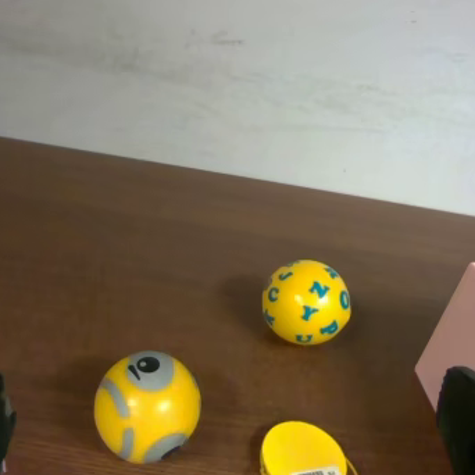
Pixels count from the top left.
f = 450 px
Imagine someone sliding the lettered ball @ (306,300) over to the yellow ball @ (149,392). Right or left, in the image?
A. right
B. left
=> B
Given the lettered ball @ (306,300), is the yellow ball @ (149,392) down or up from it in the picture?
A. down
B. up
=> A
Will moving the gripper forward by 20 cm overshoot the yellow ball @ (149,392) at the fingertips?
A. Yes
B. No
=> A
